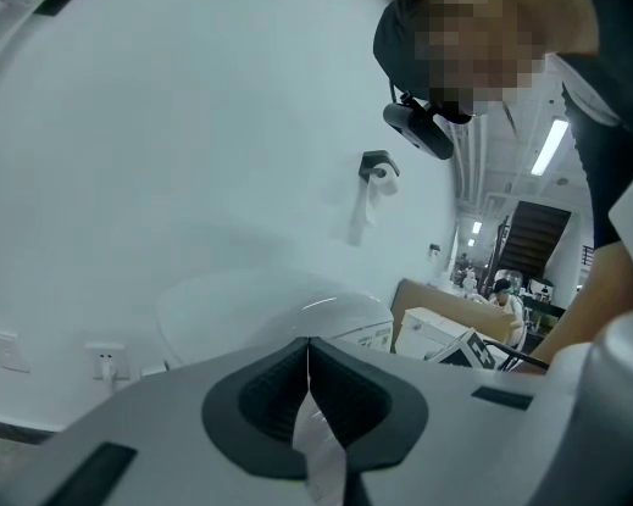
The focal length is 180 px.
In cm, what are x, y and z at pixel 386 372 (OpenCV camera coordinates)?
(2.8, 4.7, 6.4)

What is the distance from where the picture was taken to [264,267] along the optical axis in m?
0.457

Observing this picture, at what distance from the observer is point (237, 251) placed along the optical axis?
0.396 meters

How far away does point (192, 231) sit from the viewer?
12.41 inches

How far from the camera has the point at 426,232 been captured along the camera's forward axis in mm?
1625

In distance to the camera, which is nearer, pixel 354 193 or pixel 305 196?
pixel 305 196

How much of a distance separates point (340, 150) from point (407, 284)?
1.070m

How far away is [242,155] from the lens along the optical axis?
1.147ft

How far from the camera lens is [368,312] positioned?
0.910ft

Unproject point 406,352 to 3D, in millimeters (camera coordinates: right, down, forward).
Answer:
(490, 540, 885)

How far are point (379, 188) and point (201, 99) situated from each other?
0.609 metres

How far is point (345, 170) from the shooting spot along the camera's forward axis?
1.973 ft

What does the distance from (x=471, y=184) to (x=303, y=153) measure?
11.619 ft

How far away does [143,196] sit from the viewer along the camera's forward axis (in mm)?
237

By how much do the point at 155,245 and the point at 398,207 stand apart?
42.63 inches

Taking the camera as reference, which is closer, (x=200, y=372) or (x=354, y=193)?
(x=200, y=372)

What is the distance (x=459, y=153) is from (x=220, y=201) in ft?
9.760

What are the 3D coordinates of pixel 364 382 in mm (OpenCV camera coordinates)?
(19, 50, 62)

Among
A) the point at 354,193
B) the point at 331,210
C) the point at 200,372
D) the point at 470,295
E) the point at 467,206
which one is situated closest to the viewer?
the point at 200,372

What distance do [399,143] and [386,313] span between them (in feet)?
3.127

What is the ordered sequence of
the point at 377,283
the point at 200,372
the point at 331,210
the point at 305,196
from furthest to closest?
the point at 377,283
the point at 331,210
the point at 305,196
the point at 200,372

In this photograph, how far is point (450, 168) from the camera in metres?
2.240

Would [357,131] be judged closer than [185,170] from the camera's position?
No
